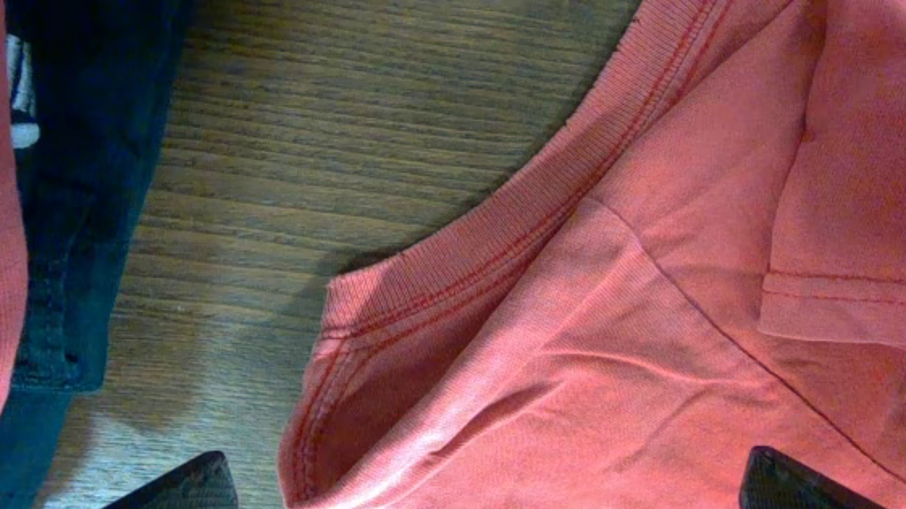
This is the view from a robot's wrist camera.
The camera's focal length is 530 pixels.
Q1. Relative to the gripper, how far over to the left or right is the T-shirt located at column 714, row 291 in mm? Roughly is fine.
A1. right by 70 millimetres

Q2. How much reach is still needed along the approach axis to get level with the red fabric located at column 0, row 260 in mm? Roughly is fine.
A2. 22 millimetres

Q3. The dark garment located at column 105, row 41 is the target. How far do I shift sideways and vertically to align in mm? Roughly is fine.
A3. left by 82 millimetres and up by 72 millimetres

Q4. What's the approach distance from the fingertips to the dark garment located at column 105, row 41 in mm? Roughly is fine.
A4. 52 millimetres

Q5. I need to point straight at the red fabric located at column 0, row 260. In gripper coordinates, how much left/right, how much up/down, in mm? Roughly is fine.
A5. left by 94 millimetres and up by 33 millimetres

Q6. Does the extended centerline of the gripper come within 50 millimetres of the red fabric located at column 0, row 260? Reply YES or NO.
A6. NO

